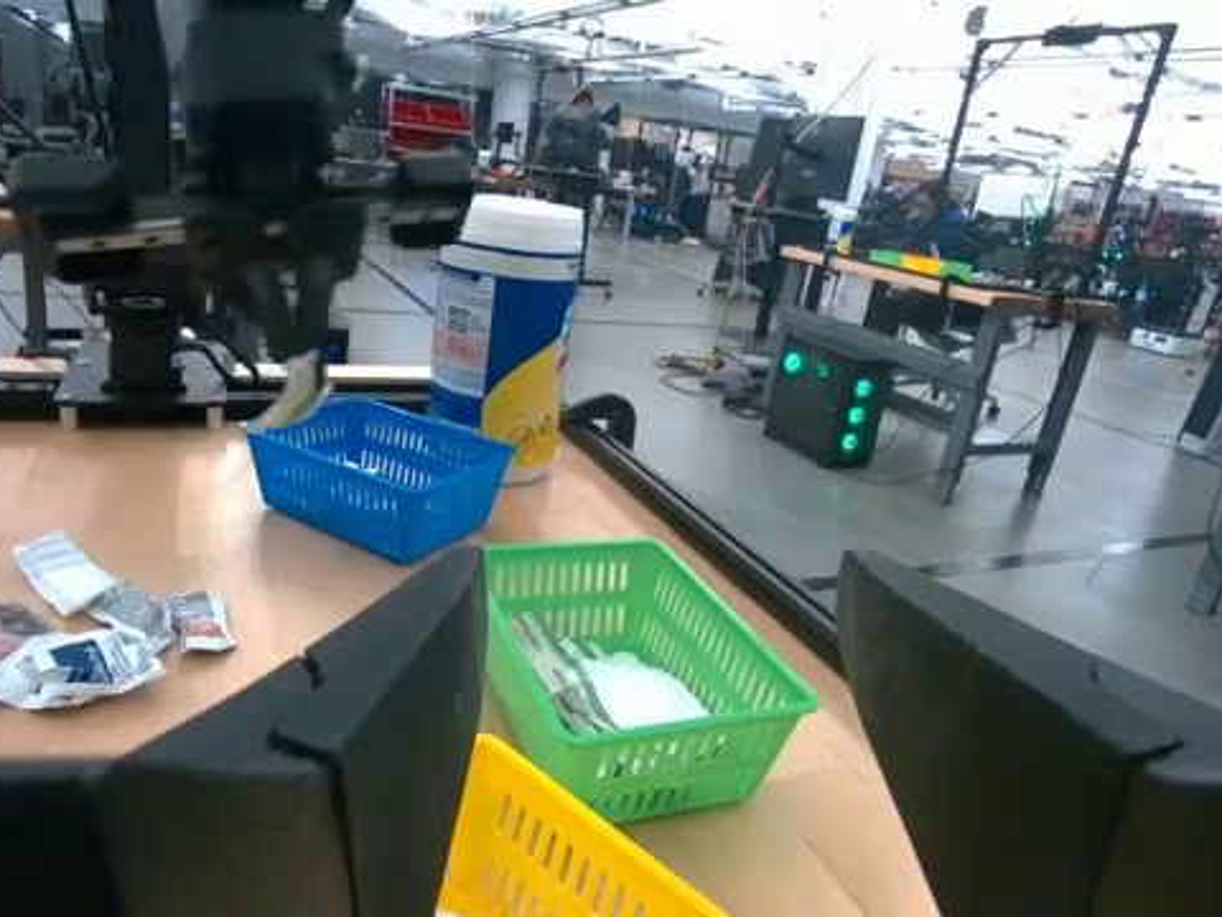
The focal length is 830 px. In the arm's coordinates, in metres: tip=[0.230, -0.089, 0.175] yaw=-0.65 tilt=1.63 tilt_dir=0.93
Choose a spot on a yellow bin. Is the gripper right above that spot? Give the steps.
Yellow bin: pixel (540, 862)
Going straight down, the gripper lands: below the image
Offset right in the image: about 0.001 m
Offset up in the image: about 0.119 m
Image right, in the arm's axes = (cos(yaw), sin(yaw)) = (cos(-0.65), sin(-0.65)) = (0.796, -0.605)
Image up, in the arm's axes = (-sin(yaw), cos(yaw)) = (0.605, 0.796)
Move = offset right * image right + offset up * image up = 0.001 * (0.796, -0.605) + 0.119 * (0.605, 0.796) = (0.073, 0.094) m
Target = tip + move = (0.230, -0.089) + (0.073, 0.094) = (0.303, 0.005) m
Length of the move = sqrt(0.073^2 + 0.094^2) = 0.119 m
Lined up (within 0.02 m)? 0.119 >= 0.02, so no
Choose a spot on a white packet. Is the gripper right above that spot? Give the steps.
White packet: pixel (197, 607)
Going straight down, the gripper lands: below the image
Offset right in the image: about -0.189 m
Offset up in the image: about 0.305 m
Image right, in the arm's axes = (cos(yaw), sin(yaw)) = (cos(-0.65), sin(-0.65)) = (0.796, -0.605)
Image up, in the arm's axes = (-sin(yaw), cos(yaw)) = (0.605, 0.796)
Move = offset right * image right + offset up * image up = -0.189 * (0.796, -0.605) + 0.305 * (0.605, 0.796) = (0.034, 0.357) m
Target = tip + move = (0.230, -0.089) + (0.034, 0.357) = (0.264, 0.268) m
Length of the move = sqrt(0.034^2 + 0.357^2) = 0.359 m
Lined up (within 0.02 m)? 0.359 >= 0.02, so no
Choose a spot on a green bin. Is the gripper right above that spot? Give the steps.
Green bin: pixel (614, 597)
Going straight down, the gripper lands: below the image
Offset right in the image: about 0.034 m
Offset up in the image: about 0.314 m
Image right, in the arm's axes = (cos(yaw), sin(yaw)) = (cos(-0.65), sin(-0.65)) = (0.796, -0.605)
Image up, in the arm's axes = (-sin(yaw), cos(yaw)) = (0.605, 0.796)
Move = offset right * image right + offset up * image up = 0.034 * (0.796, -0.605) + 0.314 * (0.605, 0.796) = (0.217, 0.229) m
Target = tip + move = (0.230, -0.089) + (0.217, 0.229) = (0.447, 0.140) m
Length of the move = sqrt(0.217^2 + 0.229^2) = 0.315 m
Lined up (within 0.02 m)? 0.315 >= 0.02, so no
